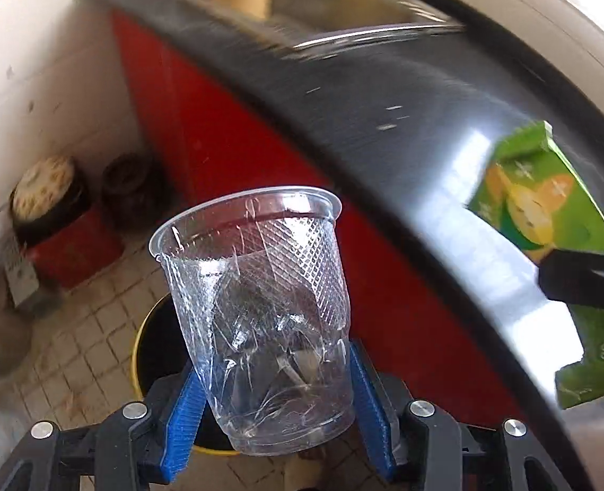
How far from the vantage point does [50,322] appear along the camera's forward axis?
0.79 m

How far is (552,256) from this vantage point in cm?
8.7

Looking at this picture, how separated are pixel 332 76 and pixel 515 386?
28.4cm

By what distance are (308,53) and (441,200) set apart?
193 mm

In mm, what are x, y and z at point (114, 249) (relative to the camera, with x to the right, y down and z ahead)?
(-579, 5, 891)

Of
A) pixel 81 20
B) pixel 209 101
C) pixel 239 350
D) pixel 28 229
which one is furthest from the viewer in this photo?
pixel 28 229

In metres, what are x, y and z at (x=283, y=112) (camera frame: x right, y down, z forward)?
(-0.012, -0.101, 0.234)

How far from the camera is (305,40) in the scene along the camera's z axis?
0.922ft

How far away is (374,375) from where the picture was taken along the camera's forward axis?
0.290 ft

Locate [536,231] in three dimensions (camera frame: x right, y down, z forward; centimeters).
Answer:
(8.6, -0.6, 9.6)

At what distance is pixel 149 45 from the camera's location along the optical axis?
46.4 centimetres

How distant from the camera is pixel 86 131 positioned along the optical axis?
0.79 meters

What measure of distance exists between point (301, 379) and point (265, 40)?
0.32m

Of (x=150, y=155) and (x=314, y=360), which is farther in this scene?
(x=150, y=155)

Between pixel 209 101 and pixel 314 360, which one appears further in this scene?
pixel 209 101

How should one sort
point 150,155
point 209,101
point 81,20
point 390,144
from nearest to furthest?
point 390,144 → point 209,101 → point 81,20 → point 150,155

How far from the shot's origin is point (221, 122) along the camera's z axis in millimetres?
421

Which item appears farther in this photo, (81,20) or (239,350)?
(81,20)

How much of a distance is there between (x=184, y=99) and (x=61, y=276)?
0.69 metres

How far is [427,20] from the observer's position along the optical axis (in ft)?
1.32

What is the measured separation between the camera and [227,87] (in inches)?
10.92

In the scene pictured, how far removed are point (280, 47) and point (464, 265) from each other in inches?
10.11

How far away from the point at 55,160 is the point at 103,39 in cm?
36.2
